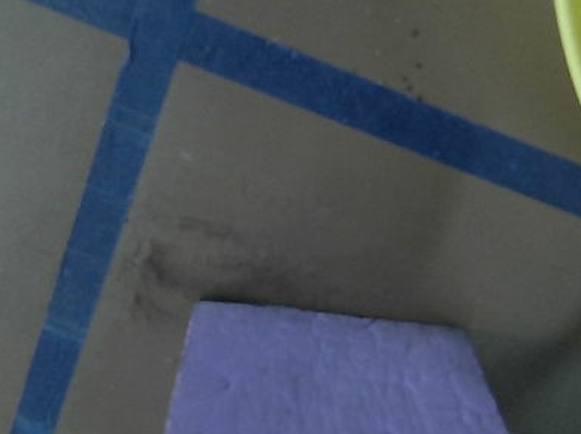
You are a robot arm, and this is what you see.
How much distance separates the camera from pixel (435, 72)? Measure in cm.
14.1 cm.

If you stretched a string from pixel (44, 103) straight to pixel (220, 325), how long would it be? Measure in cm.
6.0 cm.

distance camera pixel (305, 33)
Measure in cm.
13.8 cm.

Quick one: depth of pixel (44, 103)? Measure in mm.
144 mm.

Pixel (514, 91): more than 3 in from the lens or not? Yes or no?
Yes.

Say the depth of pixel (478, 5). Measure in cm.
13.6 cm.

